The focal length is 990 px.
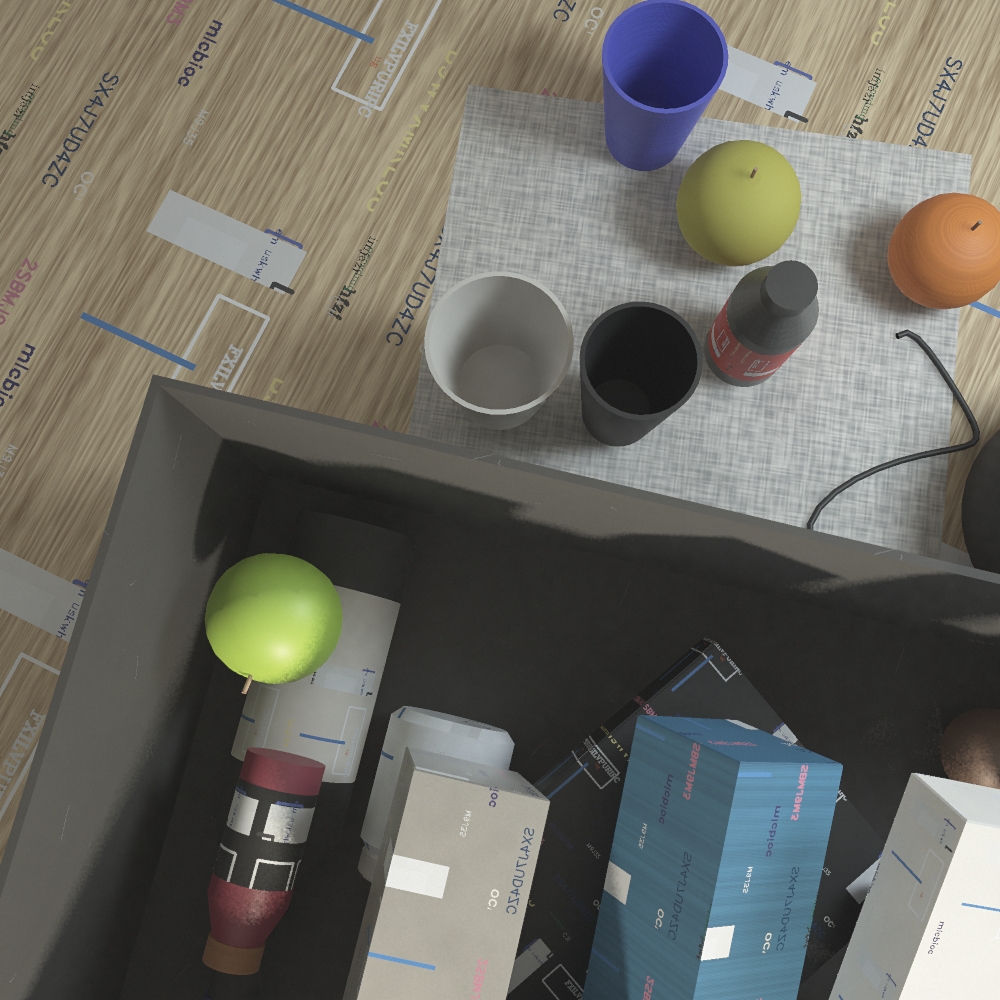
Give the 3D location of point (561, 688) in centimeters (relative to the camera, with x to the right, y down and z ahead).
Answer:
(4.0, 12.3, 64.3)

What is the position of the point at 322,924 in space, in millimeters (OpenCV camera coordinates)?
(-111, 266, 619)

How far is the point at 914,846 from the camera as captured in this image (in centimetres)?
41.0

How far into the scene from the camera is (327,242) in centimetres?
69.8

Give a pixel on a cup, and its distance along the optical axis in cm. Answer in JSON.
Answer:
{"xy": [658, 74], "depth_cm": 68.4}

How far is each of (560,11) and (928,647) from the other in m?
0.519

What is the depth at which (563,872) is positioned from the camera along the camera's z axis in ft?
1.743

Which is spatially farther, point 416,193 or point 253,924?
point 416,193

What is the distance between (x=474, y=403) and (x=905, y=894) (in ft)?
1.299

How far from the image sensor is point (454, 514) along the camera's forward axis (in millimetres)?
636

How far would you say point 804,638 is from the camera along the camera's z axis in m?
0.649

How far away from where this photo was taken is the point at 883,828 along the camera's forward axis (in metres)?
0.629

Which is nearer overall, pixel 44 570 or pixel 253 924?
pixel 253 924

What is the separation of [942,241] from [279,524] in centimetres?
46.6

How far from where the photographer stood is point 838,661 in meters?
0.646

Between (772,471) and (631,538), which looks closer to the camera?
(631,538)

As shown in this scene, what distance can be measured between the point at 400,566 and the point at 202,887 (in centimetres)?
24.1

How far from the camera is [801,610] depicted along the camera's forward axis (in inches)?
25.65
